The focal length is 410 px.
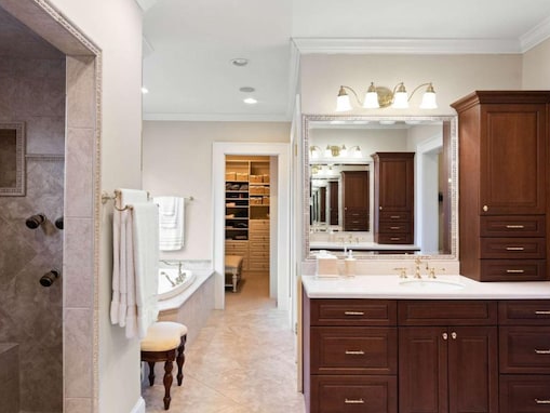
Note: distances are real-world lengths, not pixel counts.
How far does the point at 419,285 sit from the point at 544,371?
833mm

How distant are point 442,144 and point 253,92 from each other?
205 cm

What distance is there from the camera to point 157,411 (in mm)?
2704

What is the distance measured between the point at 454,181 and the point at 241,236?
18.8 ft

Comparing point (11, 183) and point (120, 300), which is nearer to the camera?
point (120, 300)

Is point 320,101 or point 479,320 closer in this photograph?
point 479,320

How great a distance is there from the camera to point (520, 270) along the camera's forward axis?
277cm

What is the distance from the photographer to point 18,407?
2673 millimetres

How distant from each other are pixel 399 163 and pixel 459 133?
1.58 ft

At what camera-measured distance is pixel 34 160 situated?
2.71m

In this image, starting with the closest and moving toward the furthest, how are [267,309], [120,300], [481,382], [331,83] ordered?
[120,300], [481,382], [331,83], [267,309]

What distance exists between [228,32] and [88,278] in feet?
6.40

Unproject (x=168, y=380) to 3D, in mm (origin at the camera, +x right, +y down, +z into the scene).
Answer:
(-722, 1172, 2738)

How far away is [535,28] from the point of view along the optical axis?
9.17 ft

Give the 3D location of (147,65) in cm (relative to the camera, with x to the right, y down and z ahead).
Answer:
(-111, -123, 358)

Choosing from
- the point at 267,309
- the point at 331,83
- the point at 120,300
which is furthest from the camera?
the point at 267,309

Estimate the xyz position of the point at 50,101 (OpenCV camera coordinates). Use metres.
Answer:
(-1.49, -0.70, 2.72)

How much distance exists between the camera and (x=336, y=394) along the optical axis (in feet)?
7.89

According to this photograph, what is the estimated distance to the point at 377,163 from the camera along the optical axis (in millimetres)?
3235

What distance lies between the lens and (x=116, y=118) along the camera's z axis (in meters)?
2.11

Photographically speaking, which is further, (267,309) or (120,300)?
(267,309)

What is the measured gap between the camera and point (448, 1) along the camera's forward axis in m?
2.46

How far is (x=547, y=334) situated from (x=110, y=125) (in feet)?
8.93
